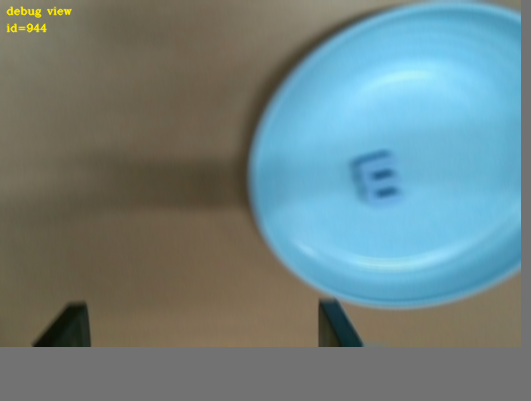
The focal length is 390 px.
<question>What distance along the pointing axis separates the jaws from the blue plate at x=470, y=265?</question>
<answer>~96 mm</answer>
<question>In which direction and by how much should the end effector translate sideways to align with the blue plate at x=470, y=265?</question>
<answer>right: 175 mm</answer>
